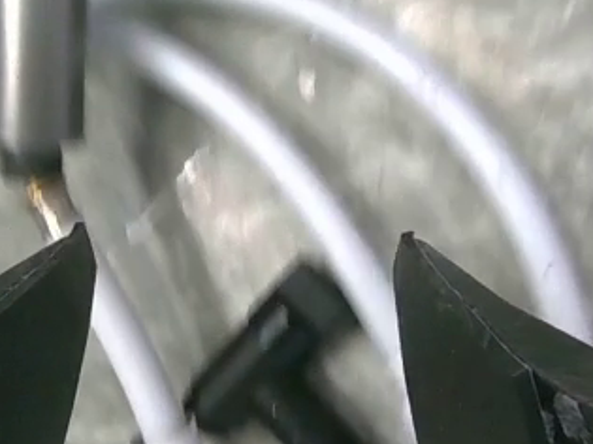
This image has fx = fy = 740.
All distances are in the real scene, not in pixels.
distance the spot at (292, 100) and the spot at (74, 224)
Around 85 mm, point to point.
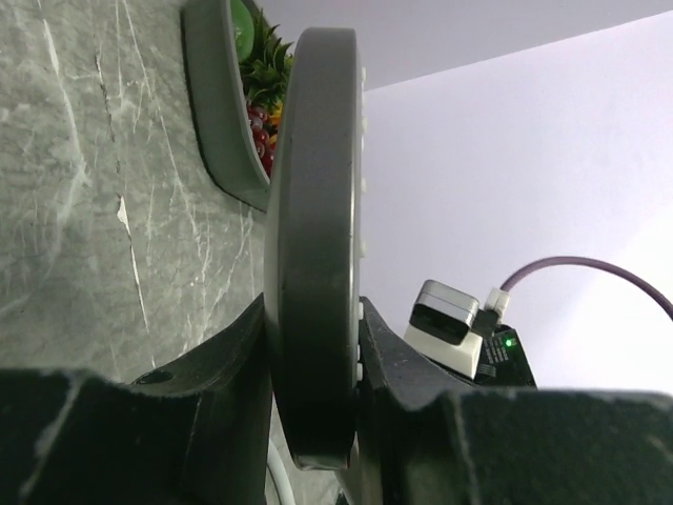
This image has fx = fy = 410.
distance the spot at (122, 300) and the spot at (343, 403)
Around 235 mm, point to point.
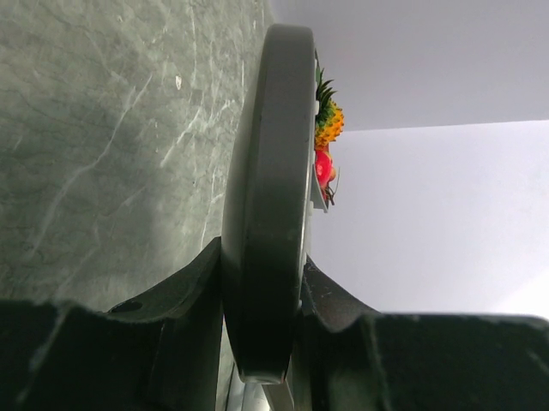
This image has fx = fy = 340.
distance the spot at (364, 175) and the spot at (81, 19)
Around 936 mm, point to point.
